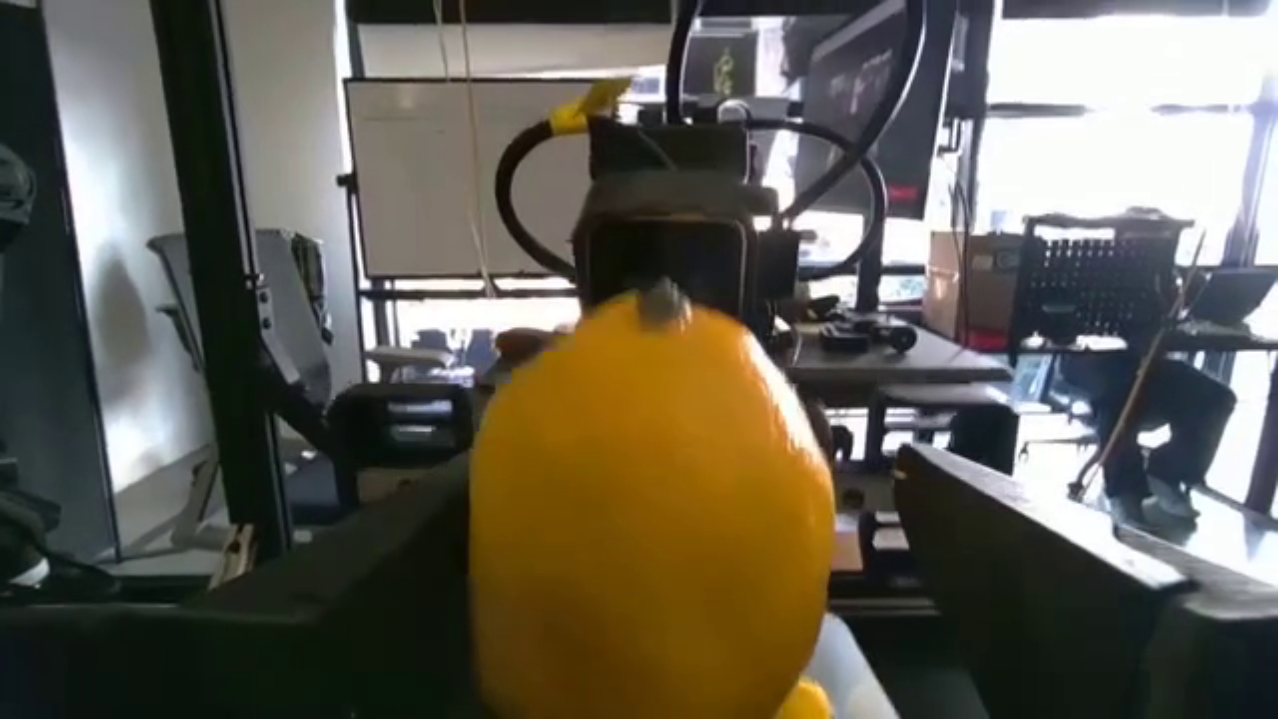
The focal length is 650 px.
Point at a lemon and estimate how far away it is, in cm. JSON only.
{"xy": [649, 520], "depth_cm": 7.7}
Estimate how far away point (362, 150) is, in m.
2.66
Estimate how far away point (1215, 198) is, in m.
3.37
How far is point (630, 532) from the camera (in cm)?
7.7
